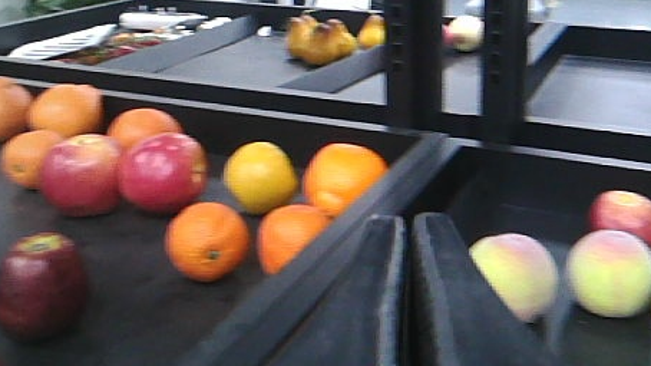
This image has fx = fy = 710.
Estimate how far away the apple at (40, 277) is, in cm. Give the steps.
True size ~ 8.6 cm
Edge pixels: (40, 233), (40, 339)
Size in pixels = 339 - 233 = 106 px
Distance = focal length * true size / size in pixels = 710 * 8.6 / 106 = 57.6 cm
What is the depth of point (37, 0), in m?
2.70
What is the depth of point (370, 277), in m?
0.09
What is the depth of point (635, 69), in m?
1.46
